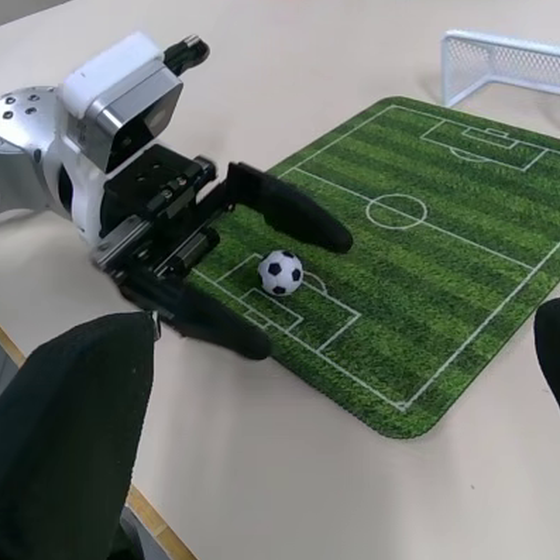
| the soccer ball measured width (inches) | 0.8 |
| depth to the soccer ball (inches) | 11.0 |
